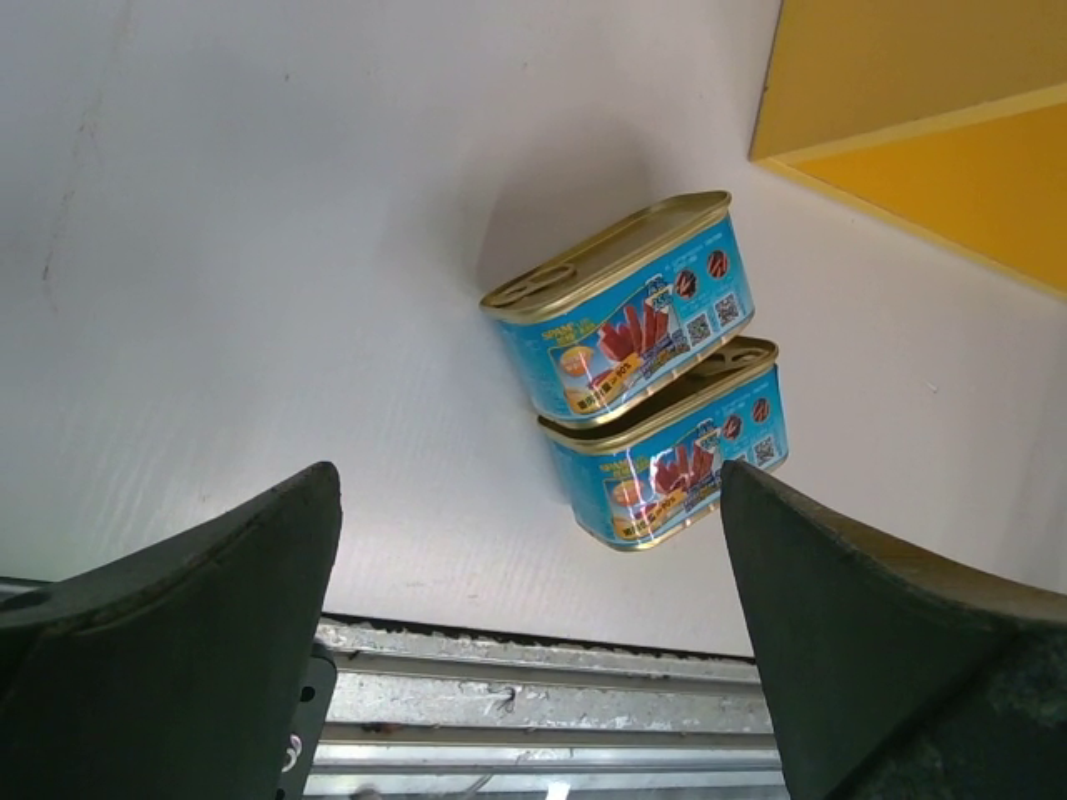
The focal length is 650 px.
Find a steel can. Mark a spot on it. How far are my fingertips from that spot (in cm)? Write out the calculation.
Where the fingertips would meet: at (528, 482), depth ≈ 14.9 cm
Steel can: at (612, 317), depth ≈ 22.4 cm
Forward = object depth − fingertip depth = 22.4 − 14.9 = 7.5 cm
Right of the fingertips ≈ 2.8 cm
Down from the fingertips ≈ -4.7 cm
Distance = √(forward² + right² + down²) = √(7.5² + 2.8² + (-4.7)²) = 9.3 cm
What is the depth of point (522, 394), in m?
0.27
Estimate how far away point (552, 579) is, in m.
0.29
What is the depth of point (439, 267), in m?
0.25
